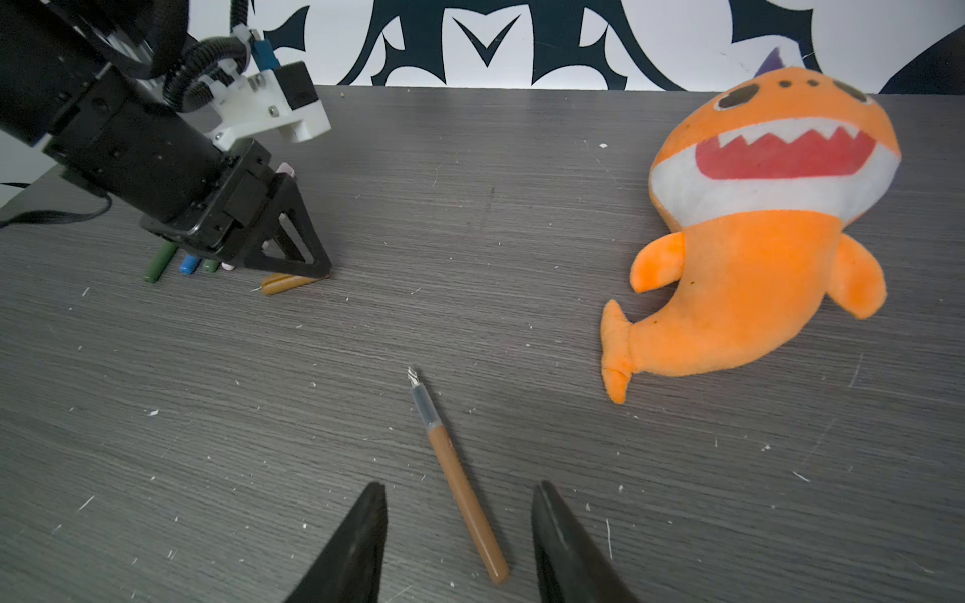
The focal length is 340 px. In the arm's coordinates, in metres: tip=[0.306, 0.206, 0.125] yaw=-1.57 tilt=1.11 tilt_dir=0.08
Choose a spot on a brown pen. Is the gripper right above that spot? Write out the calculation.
Brown pen: pixel (449, 459)
Where the gripper would land: (488, 531)
Offset right in the image ~ -0.021 m
Offset up in the image ~ 0.034 m
Image right, in the arm's axes = (cos(yaw), sin(yaw)) = (cos(-1.57), sin(-1.57)) = (0.001, -1.000)
Image up, in the arm's axes = (-sin(yaw), cos(yaw)) = (1.000, 0.001)
Move = offset right * image right + offset up * image up = -0.021 * (0.001, -1.000) + 0.034 * (1.000, 0.001) = (0.034, 0.021) m
New position = tip + move = (0.306, 0.206) + (0.034, 0.021) = (0.340, 0.227) m
Distance to move = sqrt(0.034**2 + 0.021**2) = 0.040 m
Lined up (within 0.02 m)? 0.040 >= 0.02, so no
